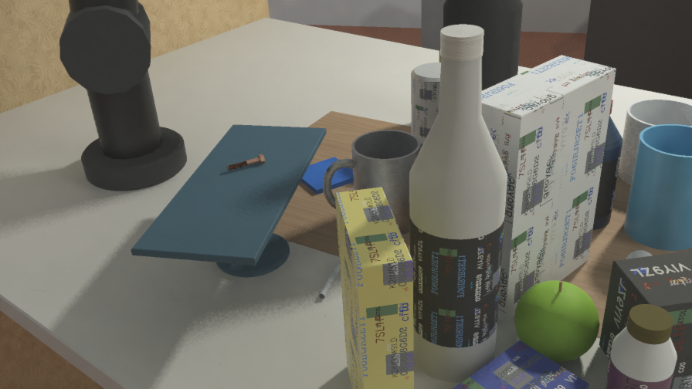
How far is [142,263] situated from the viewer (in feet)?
2.601

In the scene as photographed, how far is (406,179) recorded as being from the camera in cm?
78.0

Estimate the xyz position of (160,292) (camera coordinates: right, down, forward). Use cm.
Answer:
(-19.7, 10.5, 74.4)

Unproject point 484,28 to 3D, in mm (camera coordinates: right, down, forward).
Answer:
(150, -180, 760)

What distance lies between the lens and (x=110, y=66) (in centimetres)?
86.6

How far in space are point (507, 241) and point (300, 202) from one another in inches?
13.09

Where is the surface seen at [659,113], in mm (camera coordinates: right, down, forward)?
(405, -104, 904)

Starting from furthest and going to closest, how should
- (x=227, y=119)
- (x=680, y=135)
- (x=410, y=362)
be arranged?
(x=227, y=119), (x=680, y=135), (x=410, y=362)

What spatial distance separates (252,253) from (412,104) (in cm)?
40.6

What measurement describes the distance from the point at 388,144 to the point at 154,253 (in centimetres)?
32.1

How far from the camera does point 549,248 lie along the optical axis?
680 mm

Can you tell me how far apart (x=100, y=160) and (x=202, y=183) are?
0.274 meters

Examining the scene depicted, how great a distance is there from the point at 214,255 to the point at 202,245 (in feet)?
0.068

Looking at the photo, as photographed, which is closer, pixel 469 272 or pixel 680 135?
pixel 469 272

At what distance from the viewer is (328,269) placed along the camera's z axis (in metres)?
0.763

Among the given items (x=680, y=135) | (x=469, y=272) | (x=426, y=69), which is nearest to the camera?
(x=469, y=272)

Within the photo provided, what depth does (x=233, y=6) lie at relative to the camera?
60.93 inches

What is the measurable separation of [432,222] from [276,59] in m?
0.909

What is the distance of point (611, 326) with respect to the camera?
610mm

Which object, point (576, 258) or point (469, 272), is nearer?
point (469, 272)

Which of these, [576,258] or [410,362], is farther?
[576,258]

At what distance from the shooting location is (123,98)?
90.6 cm

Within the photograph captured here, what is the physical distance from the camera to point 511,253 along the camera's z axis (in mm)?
632
